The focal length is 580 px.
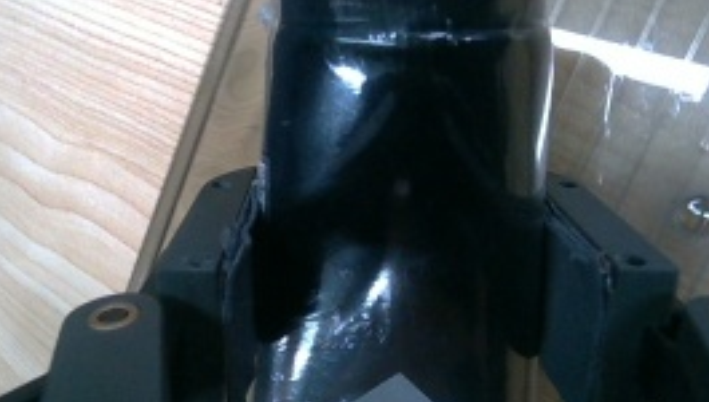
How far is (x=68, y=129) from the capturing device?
219mm

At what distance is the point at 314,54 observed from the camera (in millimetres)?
79

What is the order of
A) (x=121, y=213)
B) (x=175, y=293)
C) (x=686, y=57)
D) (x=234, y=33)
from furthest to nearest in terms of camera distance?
(x=121, y=213) > (x=234, y=33) > (x=686, y=57) > (x=175, y=293)

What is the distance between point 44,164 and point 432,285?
20.0 centimetres

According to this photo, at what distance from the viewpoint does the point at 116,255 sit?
0.683ft

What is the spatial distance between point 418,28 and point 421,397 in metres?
0.050

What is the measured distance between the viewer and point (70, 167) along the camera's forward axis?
219mm

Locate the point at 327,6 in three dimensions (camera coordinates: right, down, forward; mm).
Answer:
(-4, -26, 78)

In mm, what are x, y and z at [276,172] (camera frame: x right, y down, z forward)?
(-11, -4, 83)

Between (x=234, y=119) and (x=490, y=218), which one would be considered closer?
(x=490, y=218)

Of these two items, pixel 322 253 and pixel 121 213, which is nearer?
pixel 322 253

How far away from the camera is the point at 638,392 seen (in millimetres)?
77

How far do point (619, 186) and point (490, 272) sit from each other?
0.070m

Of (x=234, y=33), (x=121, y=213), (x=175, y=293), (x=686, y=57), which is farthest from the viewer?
(x=121, y=213)

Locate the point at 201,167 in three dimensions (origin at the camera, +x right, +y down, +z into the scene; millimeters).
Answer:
(-50, -11, 190)

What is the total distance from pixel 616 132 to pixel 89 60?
0.182 m

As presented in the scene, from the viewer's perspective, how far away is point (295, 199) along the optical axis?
8.2cm

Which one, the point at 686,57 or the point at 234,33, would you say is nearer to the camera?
the point at 686,57

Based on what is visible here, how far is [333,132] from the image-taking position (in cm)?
7.9

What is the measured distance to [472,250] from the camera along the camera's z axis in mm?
81

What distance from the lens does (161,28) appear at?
0.197 metres

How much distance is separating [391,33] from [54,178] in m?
0.191
